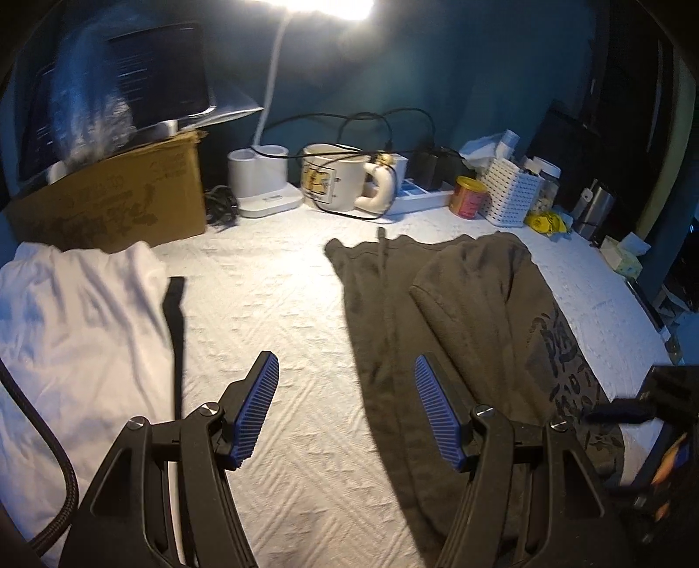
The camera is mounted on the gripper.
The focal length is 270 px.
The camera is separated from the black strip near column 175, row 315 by 19.9 cm.
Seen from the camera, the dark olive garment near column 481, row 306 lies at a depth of 23.3 cm.
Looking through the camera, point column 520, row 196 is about 39.0 cm away.
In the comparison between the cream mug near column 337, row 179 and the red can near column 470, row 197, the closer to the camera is the cream mug.
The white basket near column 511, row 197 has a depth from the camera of 38.7 cm.
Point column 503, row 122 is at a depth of 35.4 cm.
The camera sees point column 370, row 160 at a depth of 34.7 cm.
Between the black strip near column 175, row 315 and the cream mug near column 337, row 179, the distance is 25.9 cm.
